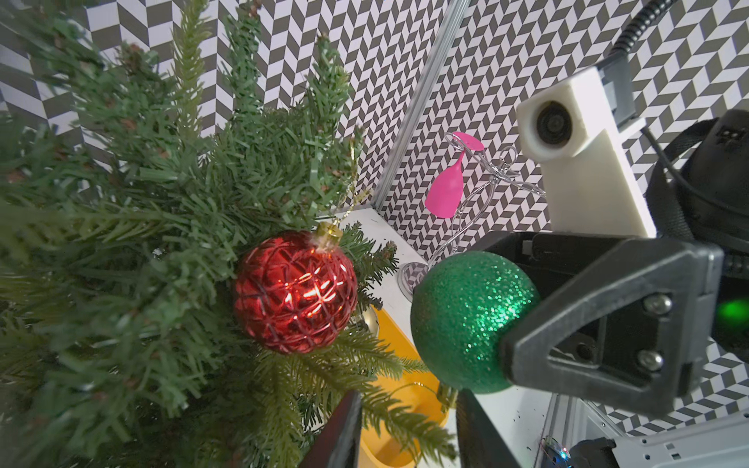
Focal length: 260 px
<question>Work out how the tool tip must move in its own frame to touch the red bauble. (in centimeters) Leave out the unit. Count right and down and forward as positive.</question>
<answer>(-4, -3, +2)</answer>
